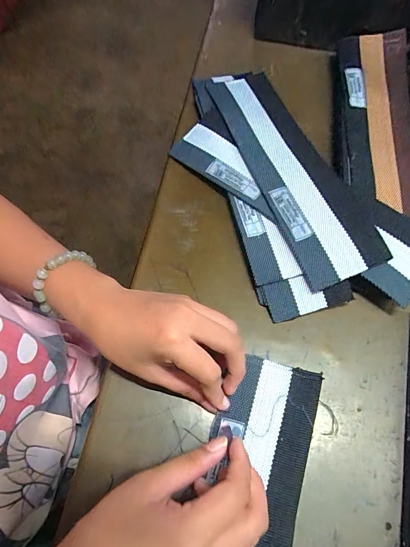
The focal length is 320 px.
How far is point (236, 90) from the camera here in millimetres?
421

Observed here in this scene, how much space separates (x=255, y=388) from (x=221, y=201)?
0.194 meters

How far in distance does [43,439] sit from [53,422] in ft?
0.058

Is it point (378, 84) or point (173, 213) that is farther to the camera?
point (378, 84)

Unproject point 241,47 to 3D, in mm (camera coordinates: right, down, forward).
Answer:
(51, -292, 492)

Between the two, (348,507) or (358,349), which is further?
(358,349)

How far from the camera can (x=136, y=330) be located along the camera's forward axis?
219 millimetres

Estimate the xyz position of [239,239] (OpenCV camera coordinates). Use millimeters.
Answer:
(35, -29, 324)

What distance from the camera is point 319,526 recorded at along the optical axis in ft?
0.683

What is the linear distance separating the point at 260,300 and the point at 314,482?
158 mm

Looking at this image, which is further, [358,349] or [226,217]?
[226,217]

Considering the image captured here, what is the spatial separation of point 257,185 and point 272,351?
0.169m

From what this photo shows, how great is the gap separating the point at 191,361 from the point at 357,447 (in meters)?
0.157

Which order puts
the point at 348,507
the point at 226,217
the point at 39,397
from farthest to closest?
the point at 226,217 > the point at 39,397 > the point at 348,507

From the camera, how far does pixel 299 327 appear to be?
0.931 feet

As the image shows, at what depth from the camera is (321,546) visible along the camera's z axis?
201 millimetres

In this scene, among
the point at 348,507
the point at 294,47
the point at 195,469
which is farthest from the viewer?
the point at 294,47

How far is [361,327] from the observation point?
11.23 inches

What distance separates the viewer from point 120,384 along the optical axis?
258 millimetres

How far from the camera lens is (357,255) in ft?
0.941

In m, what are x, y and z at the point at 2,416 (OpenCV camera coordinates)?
(-0.149, 0.107, 0.223)

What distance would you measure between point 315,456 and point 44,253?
28.7cm

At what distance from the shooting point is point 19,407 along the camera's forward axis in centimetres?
24.3
